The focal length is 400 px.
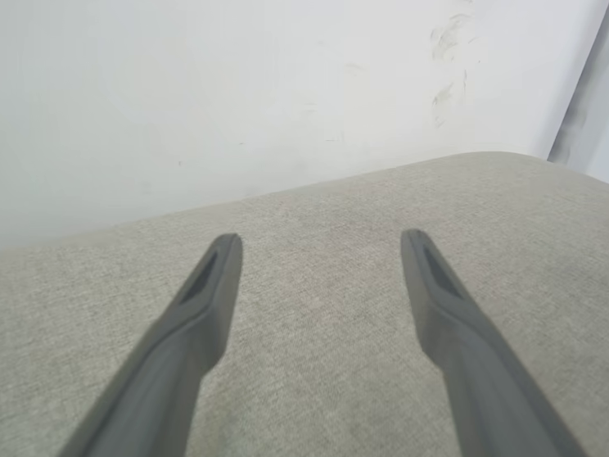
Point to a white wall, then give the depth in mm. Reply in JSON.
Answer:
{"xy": [148, 55], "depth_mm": 387}

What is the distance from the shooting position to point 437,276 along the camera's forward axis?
0.086m

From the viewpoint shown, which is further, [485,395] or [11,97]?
[11,97]

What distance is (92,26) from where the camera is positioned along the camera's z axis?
13.89 inches

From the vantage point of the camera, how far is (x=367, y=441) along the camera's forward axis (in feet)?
0.469

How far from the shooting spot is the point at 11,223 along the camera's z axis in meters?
0.388

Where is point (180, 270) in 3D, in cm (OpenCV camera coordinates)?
(-6.7, 2.3, 22.8)

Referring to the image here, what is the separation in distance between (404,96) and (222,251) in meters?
0.572

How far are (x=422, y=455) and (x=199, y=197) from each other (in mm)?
398

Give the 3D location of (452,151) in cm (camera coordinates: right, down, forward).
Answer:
(27.5, -14.3, 72.6)

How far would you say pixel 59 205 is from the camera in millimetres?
405

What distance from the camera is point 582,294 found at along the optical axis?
222 mm

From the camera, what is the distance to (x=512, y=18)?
0.622m

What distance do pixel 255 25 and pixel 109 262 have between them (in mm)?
311

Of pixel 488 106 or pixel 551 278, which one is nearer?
pixel 551 278

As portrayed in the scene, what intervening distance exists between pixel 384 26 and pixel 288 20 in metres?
0.149

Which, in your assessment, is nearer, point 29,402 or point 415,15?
point 29,402

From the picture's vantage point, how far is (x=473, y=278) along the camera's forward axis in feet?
0.746
